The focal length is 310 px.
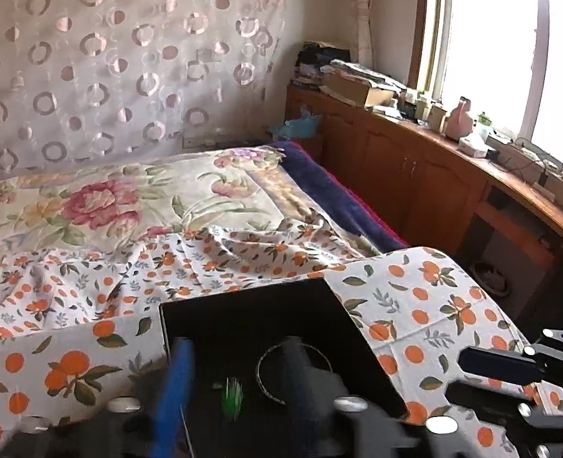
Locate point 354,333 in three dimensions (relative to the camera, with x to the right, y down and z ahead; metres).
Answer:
(0.052, 0.070, 0.202)

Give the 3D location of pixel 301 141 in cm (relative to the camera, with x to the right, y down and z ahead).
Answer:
(12.7, -52.4, 182.1)

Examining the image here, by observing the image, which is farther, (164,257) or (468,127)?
(468,127)

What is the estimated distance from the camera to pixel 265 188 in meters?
1.093

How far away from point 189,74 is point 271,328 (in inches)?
74.45

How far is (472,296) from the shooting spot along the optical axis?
0.342 meters

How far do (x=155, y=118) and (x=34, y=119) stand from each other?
770 mm

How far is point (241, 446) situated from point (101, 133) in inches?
76.65

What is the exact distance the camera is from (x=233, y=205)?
0.961 metres

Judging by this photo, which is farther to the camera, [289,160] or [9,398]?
[289,160]

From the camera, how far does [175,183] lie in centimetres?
104.2

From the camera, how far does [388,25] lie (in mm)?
1651

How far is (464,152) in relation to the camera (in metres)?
1.204

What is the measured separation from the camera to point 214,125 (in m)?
1.966

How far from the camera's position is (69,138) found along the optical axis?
4.951 feet

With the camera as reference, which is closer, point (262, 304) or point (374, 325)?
point (262, 304)

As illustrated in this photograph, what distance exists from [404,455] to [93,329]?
0.844ft
